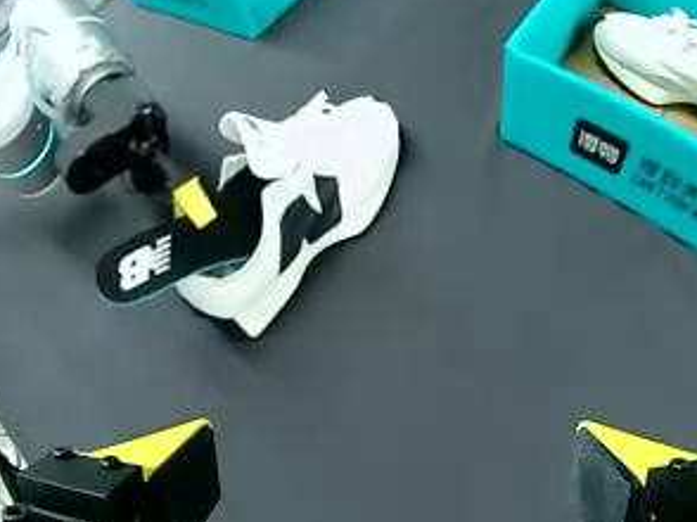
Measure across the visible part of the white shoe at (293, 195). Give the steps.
Actual span ≈ 25.4 cm
Edge pixels: (255, 334), (322, 94)
Span in pixels = sqrt((322 - 255)^2 + (334 - 94)^2) = 249 px
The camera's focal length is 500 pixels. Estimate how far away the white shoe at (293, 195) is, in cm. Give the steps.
Depth = focal length * actual span / span in pixels = 500 * 25.4 / 249 = 51.0 cm
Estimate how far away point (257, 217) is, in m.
0.44
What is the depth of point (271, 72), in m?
0.64
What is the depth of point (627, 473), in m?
0.09
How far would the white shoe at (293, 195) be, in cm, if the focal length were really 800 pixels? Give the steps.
Depth = focal length * actual span / span in pixels = 800 * 25.4 / 249 = 81.6 cm
